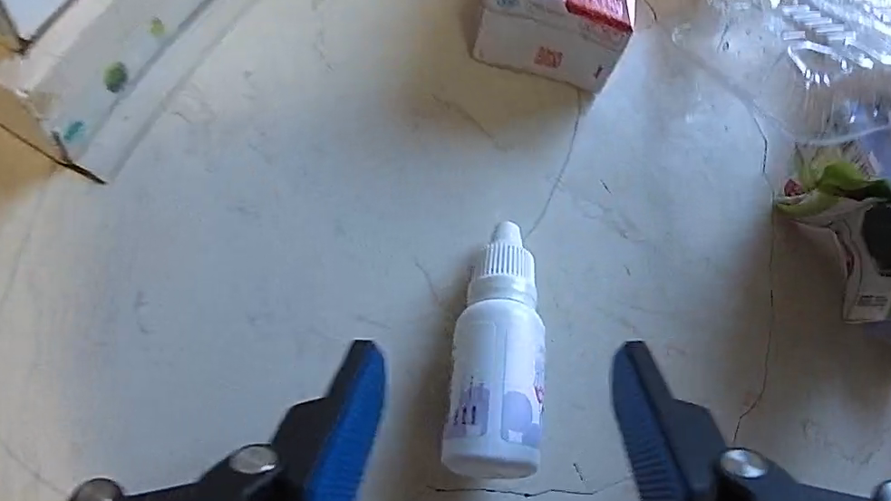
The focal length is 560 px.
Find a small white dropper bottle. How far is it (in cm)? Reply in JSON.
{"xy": [495, 417], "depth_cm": 12.2}
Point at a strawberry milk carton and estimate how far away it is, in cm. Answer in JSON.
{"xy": [561, 0], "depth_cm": 17.4}
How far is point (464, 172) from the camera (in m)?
0.185
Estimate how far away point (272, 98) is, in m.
0.183
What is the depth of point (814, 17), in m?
0.191
